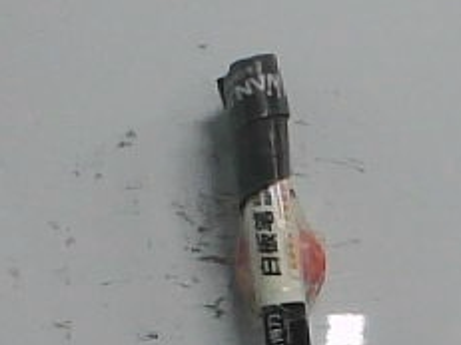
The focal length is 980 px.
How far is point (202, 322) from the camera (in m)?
0.326
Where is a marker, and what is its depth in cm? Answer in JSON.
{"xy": [280, 254], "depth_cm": 30.1}
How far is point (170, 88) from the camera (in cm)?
33.5
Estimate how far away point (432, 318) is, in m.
0.328
